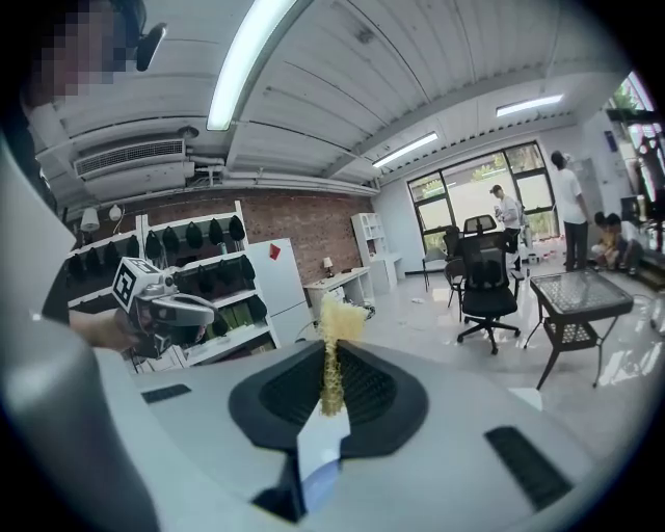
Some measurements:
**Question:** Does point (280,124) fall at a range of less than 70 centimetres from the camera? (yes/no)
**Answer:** no

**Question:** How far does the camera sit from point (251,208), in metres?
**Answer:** 2.228 metres

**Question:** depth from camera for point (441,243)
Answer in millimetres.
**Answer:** 3683 millimetres

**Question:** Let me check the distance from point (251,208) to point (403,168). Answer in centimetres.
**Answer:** 368.3 centimetres

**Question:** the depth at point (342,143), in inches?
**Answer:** 88.6 inches

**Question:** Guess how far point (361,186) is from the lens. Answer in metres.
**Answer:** 3.461 metres

